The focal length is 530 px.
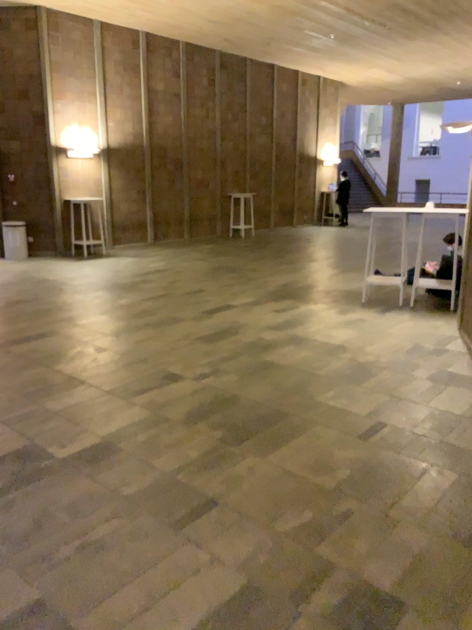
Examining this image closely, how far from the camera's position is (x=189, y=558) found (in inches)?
88.3

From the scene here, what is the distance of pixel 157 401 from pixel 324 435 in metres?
1.24

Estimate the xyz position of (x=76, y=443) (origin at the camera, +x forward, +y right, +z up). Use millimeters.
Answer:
(3207, -966, -820)

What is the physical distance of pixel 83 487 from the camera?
2.75 meters

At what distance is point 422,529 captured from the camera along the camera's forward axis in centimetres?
243

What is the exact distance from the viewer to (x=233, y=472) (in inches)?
114

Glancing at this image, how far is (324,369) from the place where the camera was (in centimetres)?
448

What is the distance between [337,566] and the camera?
2.19 metres

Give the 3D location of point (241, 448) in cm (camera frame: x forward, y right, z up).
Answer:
(317, 4, -84)

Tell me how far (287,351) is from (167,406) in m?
1.54

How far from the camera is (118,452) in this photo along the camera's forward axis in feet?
10.1

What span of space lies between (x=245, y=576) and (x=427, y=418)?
6.26ft

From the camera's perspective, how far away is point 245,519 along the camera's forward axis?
8.19 feet

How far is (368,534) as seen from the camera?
2.39 meters

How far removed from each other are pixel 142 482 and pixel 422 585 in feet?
4.70

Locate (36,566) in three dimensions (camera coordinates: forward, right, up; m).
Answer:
(2.20, -0.83, -1.08)

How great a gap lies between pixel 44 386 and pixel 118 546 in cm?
206
